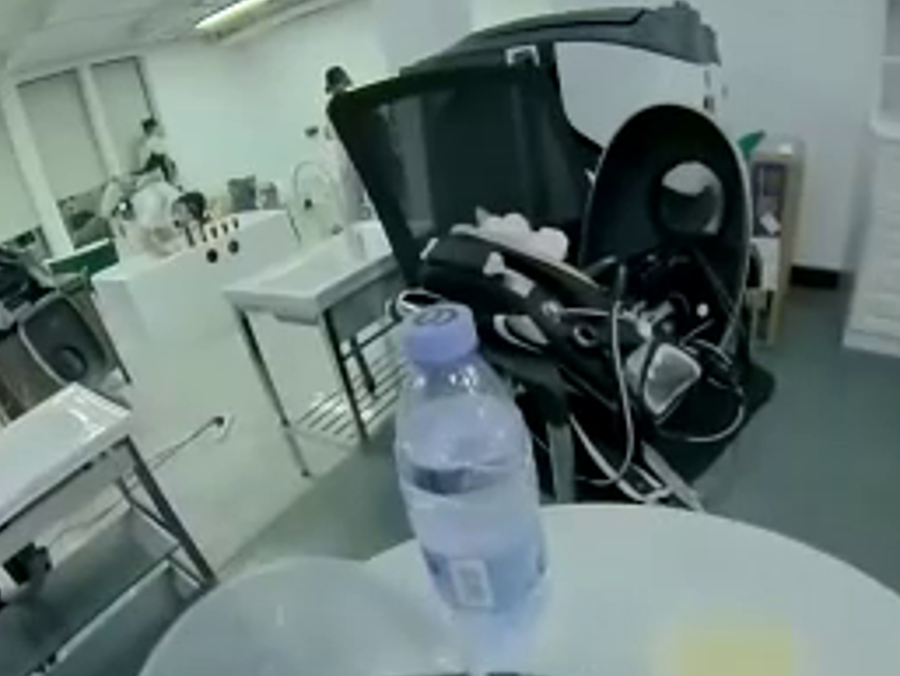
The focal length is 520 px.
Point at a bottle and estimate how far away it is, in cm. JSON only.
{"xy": [467, 460], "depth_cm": 22.8}
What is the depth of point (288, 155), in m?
5.008
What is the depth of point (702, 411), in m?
0.775
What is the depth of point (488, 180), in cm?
90.5
